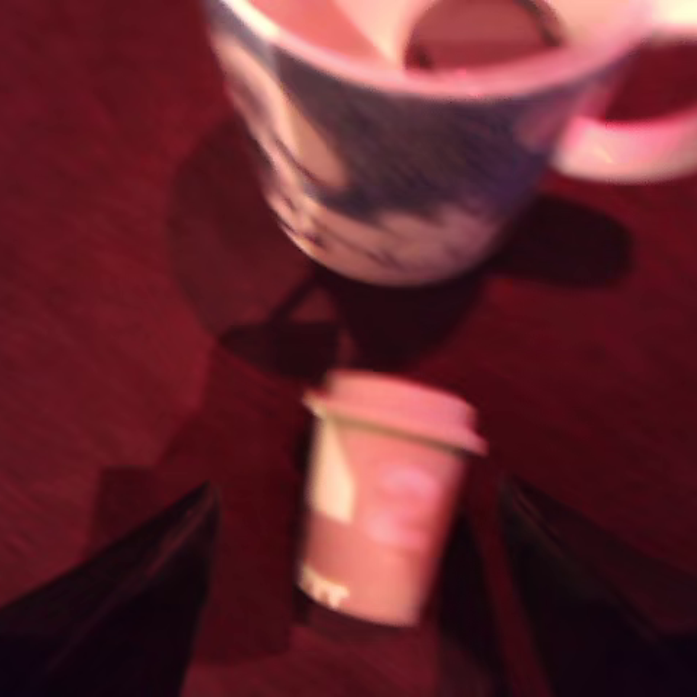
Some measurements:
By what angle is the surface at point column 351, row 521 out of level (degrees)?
24°.
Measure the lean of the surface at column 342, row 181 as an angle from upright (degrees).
3°.
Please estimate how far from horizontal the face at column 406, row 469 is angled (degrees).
14°.
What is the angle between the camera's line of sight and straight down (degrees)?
18°.
